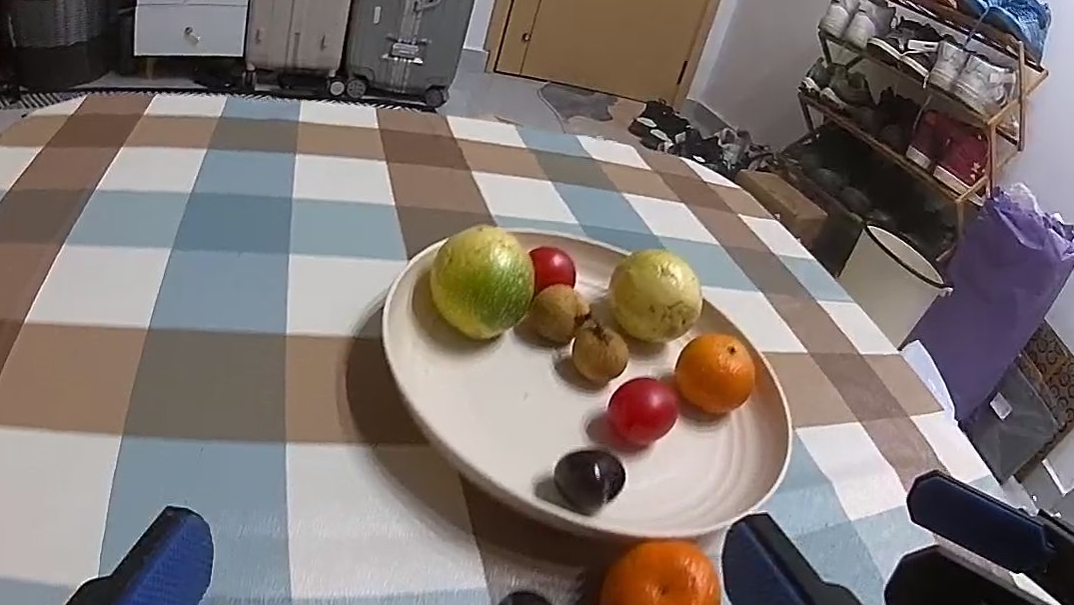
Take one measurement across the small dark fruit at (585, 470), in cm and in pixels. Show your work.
Actual span: about 2.3 cm
Opposite edges: (571, 452), (610, 501)
Span in pixels = sqrt((610 - 571)^2 + (501 - 452)^2) = 63 px
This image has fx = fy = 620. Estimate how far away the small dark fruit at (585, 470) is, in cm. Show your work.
Depth = focal length * actual span / span in pixels = 620 * 2.3 / 63 = 22.6 cm
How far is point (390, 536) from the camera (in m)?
0.205
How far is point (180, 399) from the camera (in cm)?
22.7
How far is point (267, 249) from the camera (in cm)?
31.8
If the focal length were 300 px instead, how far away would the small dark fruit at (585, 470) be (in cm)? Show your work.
Depth = focal length * actual span / span in pixels = 300 * 2.3 / 63 = 11.0 cm
